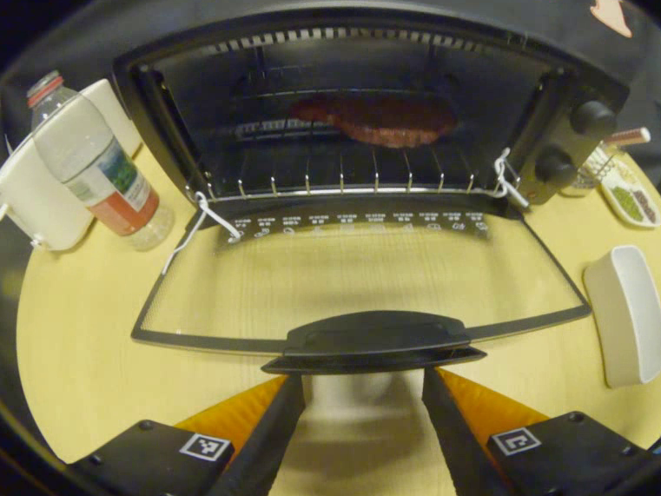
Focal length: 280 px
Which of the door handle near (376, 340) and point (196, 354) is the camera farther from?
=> point (196, 354)
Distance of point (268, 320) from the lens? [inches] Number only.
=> 7.4
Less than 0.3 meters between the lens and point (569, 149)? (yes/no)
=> yes
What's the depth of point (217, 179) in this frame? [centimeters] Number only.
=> 21.7
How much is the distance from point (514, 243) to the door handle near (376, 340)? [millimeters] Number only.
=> 178
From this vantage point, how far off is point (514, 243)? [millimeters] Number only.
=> 205
